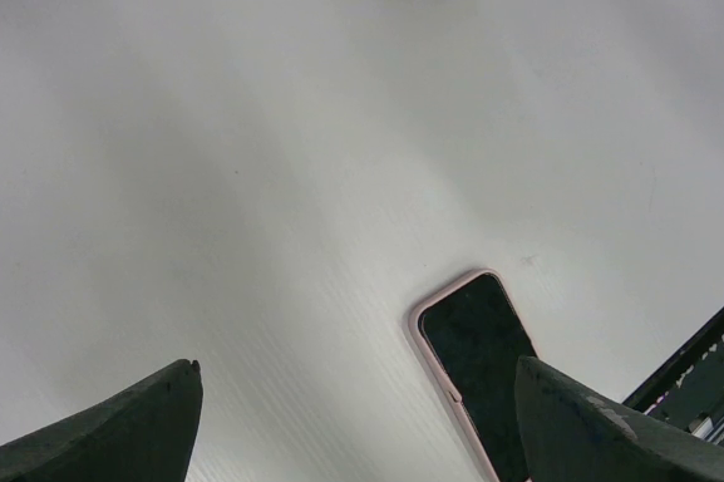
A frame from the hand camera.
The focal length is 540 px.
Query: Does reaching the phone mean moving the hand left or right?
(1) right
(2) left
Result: (1)
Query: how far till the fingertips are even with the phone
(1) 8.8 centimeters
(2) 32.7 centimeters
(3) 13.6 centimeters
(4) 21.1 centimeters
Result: (3)
